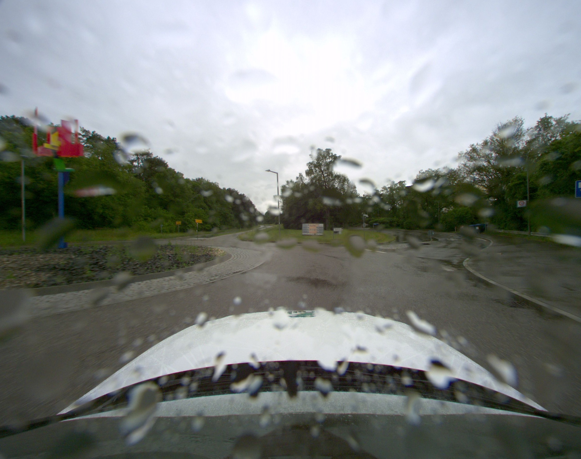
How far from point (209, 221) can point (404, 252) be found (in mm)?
58866

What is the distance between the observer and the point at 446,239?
24.8 metres

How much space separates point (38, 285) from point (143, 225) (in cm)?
3821

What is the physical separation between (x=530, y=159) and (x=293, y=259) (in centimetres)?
3073

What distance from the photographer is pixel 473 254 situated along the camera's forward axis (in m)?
11.0

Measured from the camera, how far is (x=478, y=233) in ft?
104

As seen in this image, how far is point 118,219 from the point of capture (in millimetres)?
37964

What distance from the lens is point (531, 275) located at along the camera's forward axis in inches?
248

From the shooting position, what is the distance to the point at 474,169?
3140 cm

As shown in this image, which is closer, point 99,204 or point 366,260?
point 366,260

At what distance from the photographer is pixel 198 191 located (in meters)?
78.8

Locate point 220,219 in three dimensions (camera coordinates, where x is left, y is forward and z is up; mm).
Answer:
(27027, 79454, 2968)

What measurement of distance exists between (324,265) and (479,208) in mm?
37333

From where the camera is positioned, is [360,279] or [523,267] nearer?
[360,279]

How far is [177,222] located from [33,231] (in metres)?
19.1

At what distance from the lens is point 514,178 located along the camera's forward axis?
23.5 meters

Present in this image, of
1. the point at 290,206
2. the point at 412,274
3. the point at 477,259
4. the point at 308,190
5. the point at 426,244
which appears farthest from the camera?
the point at 290,206

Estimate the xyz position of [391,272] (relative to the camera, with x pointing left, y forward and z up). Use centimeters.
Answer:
(-340, 761, -154)

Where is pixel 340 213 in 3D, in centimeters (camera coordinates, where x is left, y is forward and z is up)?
(-1281, 6025, 395)

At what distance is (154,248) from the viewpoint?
450 inches

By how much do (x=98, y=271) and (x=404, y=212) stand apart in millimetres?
71236

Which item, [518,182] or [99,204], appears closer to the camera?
[518,182]

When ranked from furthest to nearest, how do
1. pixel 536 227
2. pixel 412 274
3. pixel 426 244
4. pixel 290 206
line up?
1. pixel 290 206
2. pixel 536 227
3. pixel 426 244
4. pixel 412 274
